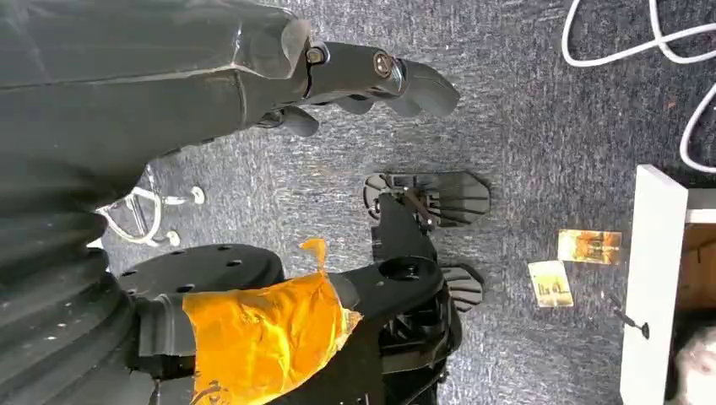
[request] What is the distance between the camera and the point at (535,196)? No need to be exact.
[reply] approximately 61 cm
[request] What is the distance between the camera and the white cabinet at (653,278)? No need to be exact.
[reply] approximately 48 cm
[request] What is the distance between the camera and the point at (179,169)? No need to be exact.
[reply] approximately 99 cm
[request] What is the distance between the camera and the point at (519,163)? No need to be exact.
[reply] approximately 60 cm
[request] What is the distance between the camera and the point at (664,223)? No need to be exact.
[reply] approximately 44 cm
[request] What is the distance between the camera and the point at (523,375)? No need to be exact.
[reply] approximately 72 cm
